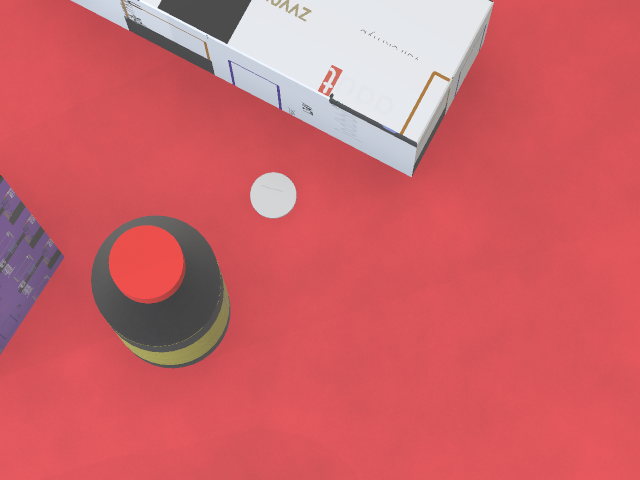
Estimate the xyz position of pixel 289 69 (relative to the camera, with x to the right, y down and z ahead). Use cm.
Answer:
(-1.3, -7.5, 97.2)

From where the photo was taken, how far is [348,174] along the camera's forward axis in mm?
1043

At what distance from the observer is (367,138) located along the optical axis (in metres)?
1.007

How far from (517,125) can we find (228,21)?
157 millimetres

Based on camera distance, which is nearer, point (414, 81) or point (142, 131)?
point (414, 81)

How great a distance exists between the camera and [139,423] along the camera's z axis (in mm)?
1024

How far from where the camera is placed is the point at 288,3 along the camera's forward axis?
0.977 m

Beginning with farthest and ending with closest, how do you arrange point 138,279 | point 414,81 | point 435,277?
1. point 435,277
2. point 414,81
3. point 138,279

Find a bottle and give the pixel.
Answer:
[161,291]

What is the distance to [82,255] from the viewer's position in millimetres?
1037

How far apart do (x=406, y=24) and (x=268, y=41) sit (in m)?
0.061

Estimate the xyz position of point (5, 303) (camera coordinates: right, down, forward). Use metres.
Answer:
(-0.139, 0.028, 0.976)

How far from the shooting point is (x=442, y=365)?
3.371 ft

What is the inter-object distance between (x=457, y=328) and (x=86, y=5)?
9.14 inches

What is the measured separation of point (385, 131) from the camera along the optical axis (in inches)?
38.33

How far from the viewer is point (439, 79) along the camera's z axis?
3.185 ft

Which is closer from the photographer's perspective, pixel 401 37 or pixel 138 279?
pixel 138 279

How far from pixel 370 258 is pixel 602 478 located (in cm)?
14.8
